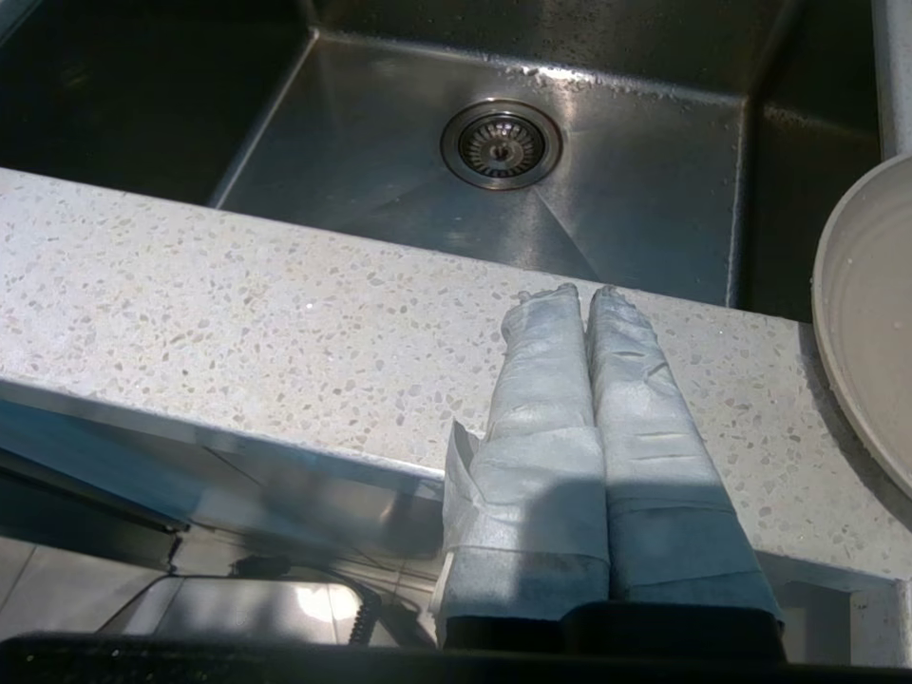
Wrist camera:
Operator: Would the drain strainer @ (500, 136) make it through a 30 cm-wide passage? Reply YES or NO.
Robot: YES
Operator: Range to the drain strainer @ (500, 136) (cm)?
Robot: The depth is 59.0 cm.
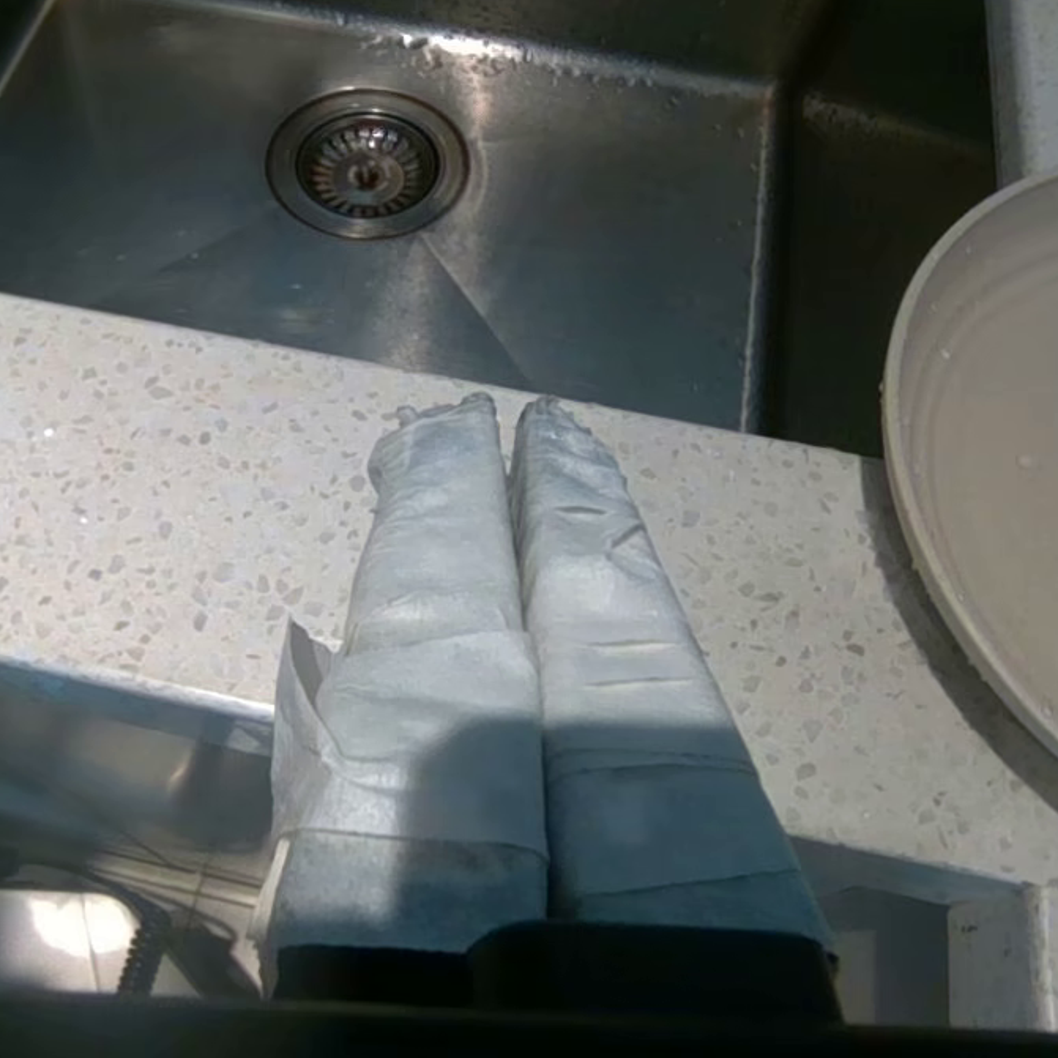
Operator: Range to the drain strainer @ (366, 164) (cm)?
Robot: The depth is 58.6 cm.
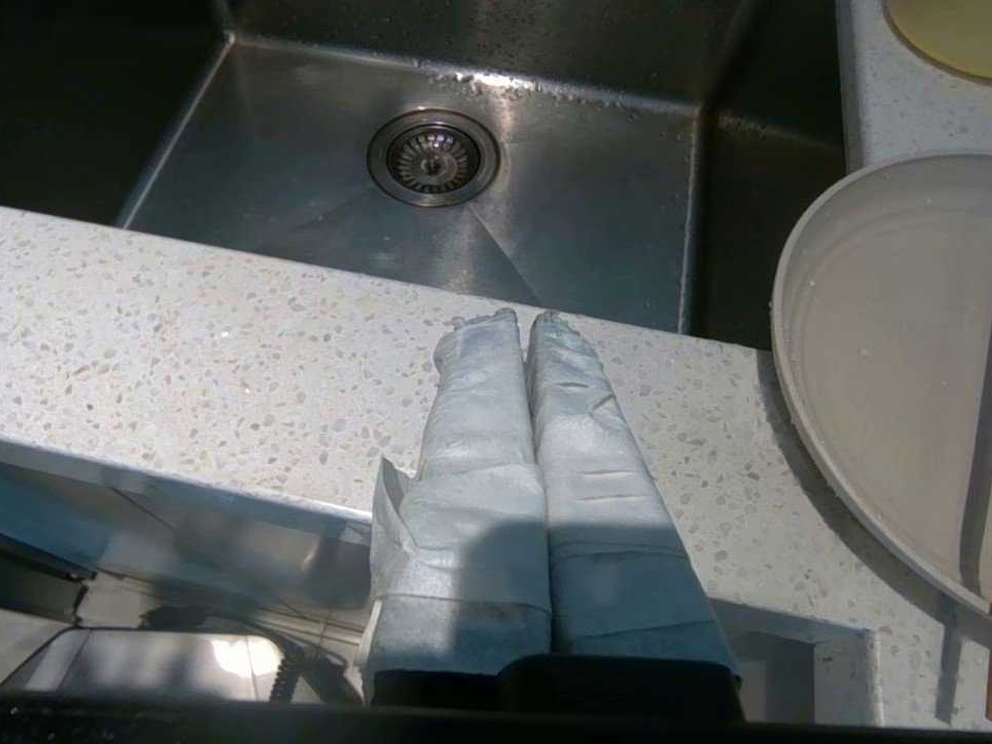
Operator: Range to the cream-white plate (cm)?
Robot: The depth is 26.5 cm.
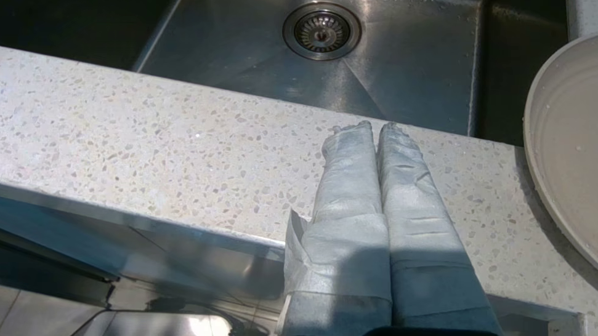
Operator: Range to the drain strainer @ (321, 25) (cm)?
Robot: The depth is 59.0 cm.
